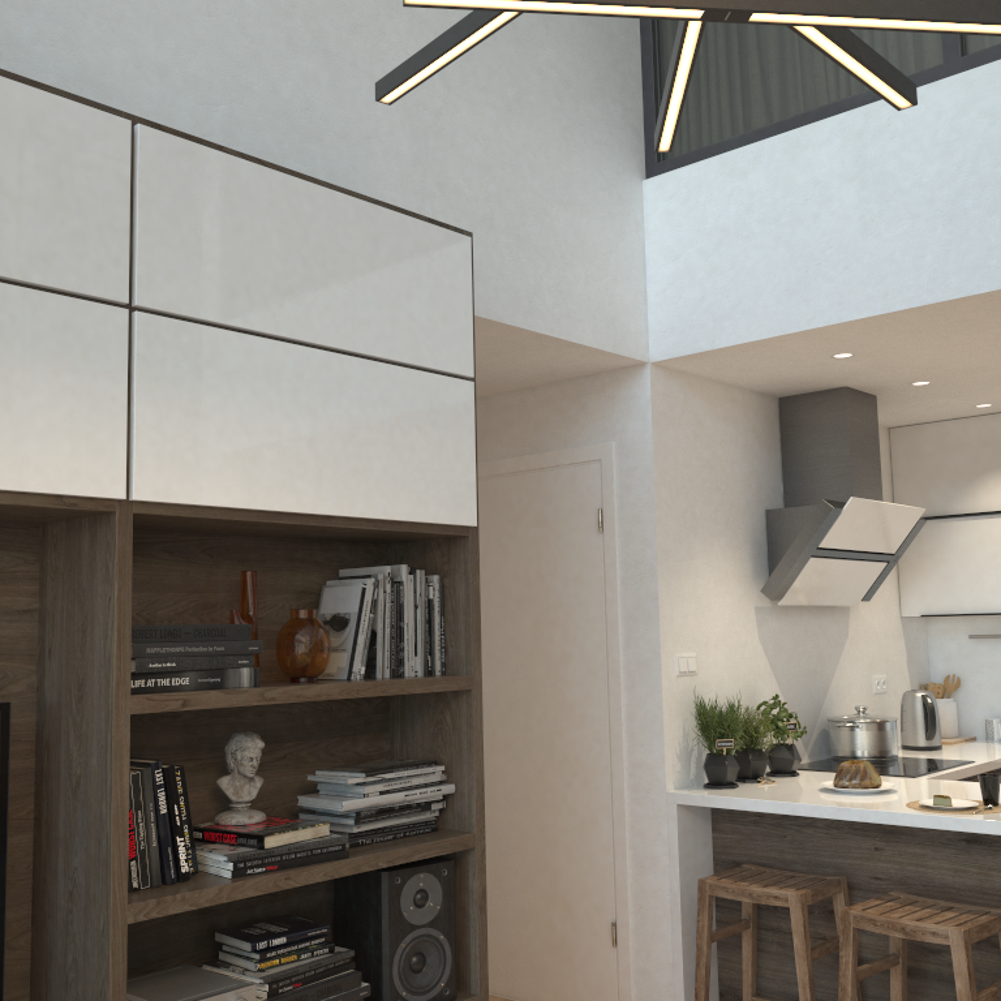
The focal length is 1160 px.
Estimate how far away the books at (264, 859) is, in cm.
260.3
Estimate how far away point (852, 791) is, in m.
3.996
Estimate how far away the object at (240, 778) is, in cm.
268.3
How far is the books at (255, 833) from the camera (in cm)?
263.2
